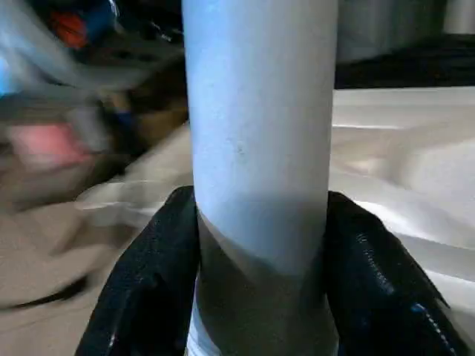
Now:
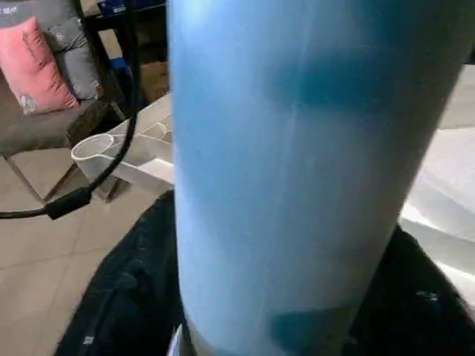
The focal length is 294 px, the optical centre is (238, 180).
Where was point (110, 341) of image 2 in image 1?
on the gripper
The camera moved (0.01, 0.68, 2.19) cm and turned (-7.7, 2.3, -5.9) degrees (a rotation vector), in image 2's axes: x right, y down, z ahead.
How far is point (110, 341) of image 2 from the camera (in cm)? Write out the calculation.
In image 1: it moves with the camera, so can't triangulate
Depth ≈ 5.4 cm
